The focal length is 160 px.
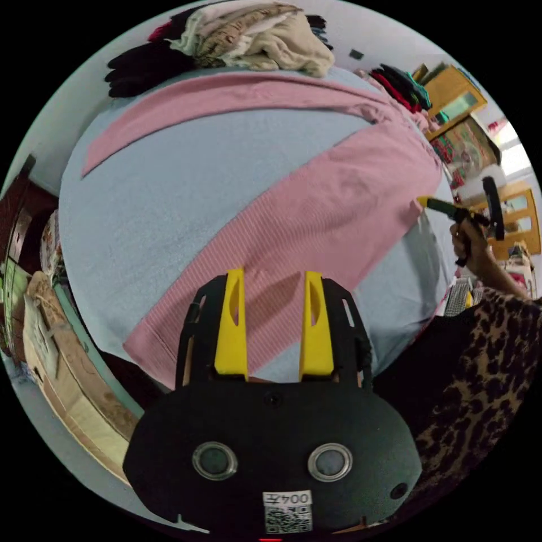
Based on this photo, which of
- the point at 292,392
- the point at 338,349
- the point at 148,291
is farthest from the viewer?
the point at 148,291

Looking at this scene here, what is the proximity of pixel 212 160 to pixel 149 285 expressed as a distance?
0.161 meters

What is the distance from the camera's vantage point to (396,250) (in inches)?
7.74

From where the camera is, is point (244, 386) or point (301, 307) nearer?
point (244, 386)

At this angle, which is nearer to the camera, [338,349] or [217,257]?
[338,349]

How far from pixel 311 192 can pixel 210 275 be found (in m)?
0.143

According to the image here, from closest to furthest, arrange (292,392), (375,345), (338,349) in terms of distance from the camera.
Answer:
(292,392) < (338,349) < (375,345)

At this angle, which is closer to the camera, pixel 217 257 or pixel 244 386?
pixel 244 386

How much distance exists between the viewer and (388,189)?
193 millimetres

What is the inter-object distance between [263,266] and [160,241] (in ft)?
0.373

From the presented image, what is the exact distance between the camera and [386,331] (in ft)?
0.621

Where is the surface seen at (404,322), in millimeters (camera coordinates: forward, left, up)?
(197, -208, -73)

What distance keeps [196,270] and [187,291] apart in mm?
22

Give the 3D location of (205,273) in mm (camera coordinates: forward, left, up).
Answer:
(145, 65, 3)

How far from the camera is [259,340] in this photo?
0.154m

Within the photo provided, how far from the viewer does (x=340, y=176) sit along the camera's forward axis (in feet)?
0.583

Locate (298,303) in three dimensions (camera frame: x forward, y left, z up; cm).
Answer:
(16.2, -2.6, -2.8)

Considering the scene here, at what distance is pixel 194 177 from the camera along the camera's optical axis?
0.152 m

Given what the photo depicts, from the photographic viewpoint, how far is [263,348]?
154 millimetres

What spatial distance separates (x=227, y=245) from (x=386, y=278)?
8.25 inches

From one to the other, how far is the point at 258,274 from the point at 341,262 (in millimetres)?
95

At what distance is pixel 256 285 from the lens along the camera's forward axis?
0.154 meters

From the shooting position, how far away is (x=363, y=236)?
0.180 meters
